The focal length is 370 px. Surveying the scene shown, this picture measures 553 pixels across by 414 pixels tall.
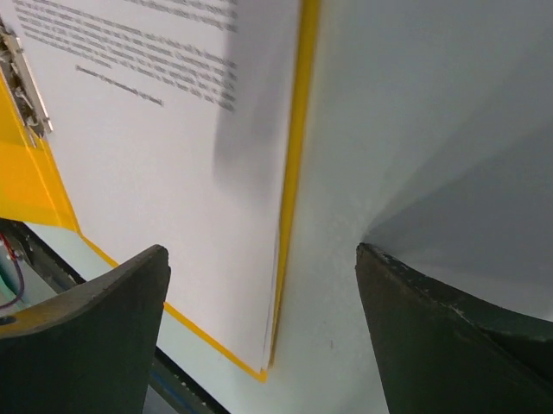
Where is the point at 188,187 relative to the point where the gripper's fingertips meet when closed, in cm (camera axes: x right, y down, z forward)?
(-4.0, -2.8, 4.3)

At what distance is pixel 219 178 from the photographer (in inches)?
6.85

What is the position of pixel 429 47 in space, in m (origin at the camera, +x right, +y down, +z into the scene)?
(0.039, -0.041, 0.095)

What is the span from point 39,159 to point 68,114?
0.334ft

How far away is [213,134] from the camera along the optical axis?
16.1 centimetres

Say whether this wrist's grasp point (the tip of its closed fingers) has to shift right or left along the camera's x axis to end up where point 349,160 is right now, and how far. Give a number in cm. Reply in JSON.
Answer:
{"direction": "right", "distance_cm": 3.1}

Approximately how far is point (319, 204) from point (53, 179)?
0.269 m

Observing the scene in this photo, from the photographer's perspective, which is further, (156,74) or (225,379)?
(225,379)

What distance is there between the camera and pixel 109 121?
0.673ft

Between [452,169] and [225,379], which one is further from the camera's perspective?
[225,379]

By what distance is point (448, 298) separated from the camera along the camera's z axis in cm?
9.0

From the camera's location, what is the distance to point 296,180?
0.482ft

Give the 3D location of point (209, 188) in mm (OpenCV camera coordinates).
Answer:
(-33, -9, 183)

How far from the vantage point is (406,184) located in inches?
4.72

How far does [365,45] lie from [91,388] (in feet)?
0.363

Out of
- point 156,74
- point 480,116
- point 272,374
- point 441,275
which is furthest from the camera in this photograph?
point 272,374

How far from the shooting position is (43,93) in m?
0.235

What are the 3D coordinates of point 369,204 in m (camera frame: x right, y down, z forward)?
(0.033, -0.001, 0.133)

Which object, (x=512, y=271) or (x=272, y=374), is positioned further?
(x=272, y=374)

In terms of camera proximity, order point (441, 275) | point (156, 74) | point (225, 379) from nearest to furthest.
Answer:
point (441, 275) < point (156, 74) < point (225, 379)

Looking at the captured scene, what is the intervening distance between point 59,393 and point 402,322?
0.083 m

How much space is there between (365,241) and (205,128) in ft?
0.270

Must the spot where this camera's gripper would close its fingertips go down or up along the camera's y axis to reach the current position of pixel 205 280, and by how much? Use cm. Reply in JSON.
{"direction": "down", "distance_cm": 3.0}

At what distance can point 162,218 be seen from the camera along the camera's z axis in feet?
0.747

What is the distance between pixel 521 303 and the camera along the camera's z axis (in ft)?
0.387

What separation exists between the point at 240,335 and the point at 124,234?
0.117 m

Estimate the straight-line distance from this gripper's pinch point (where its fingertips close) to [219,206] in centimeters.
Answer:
4.7
